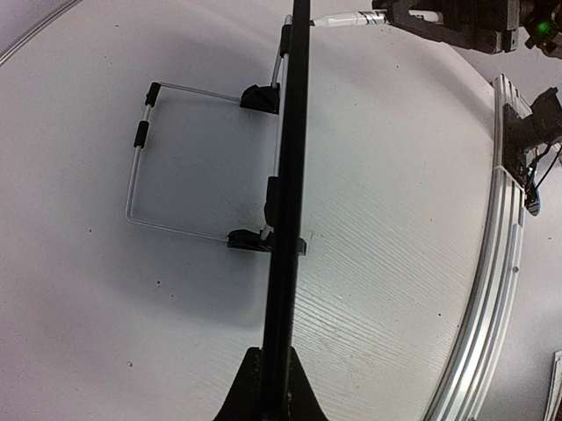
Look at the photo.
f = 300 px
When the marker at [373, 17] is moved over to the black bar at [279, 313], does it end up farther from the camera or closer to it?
closer
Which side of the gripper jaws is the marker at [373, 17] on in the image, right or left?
right
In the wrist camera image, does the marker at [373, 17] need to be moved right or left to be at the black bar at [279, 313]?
left
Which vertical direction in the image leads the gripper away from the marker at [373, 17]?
down
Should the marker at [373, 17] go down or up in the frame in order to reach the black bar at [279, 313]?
down
